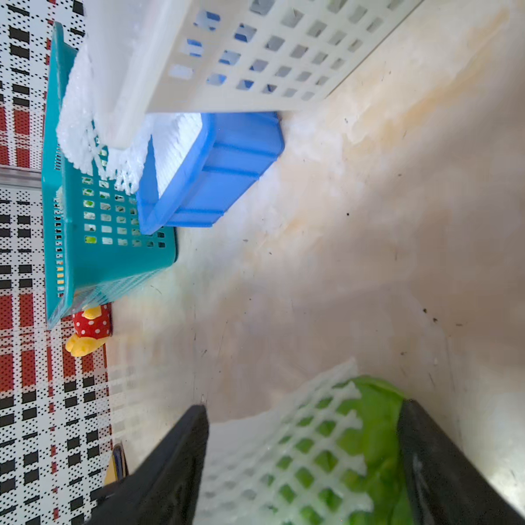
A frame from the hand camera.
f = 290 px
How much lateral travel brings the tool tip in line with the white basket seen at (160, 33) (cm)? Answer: 3.7 centimeters to the left
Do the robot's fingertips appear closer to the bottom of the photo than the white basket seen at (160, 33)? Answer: yes
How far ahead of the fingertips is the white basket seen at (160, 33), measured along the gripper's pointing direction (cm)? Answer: 3.2 centimeters
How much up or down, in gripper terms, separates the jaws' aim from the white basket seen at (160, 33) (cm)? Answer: 10.3 centimeters up
